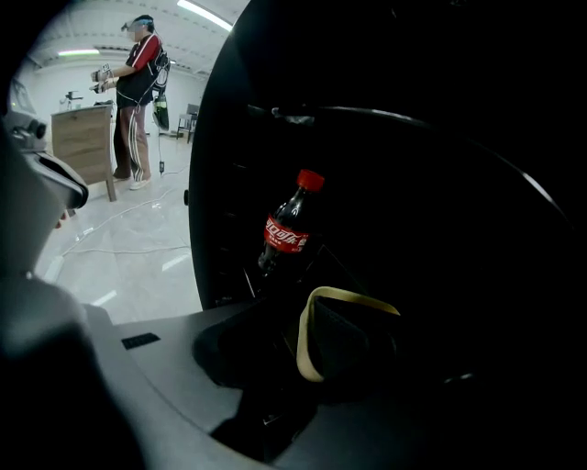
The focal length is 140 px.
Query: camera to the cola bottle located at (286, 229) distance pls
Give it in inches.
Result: ~5.8 in.
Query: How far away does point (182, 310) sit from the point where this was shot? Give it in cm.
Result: ~42.5 cm.
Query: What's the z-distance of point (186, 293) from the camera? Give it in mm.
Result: ~489 mm.
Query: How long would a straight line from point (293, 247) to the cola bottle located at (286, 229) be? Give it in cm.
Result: ~2.2 cm.
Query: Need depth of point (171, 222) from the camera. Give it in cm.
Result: ~75.5 cm.
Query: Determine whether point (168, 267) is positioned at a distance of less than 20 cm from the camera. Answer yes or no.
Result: No.
